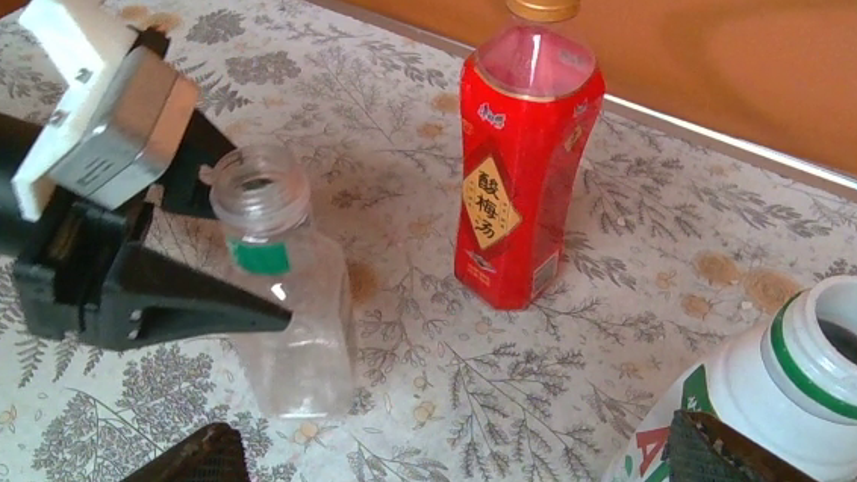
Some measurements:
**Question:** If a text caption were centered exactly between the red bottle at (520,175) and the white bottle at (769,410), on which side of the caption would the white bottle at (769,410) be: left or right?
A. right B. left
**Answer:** A. right

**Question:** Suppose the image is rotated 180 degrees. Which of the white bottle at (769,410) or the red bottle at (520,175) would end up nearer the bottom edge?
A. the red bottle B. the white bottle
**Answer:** A. the red bottle

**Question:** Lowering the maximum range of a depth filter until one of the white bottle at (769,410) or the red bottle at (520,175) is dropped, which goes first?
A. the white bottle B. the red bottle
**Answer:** B. the red bottle

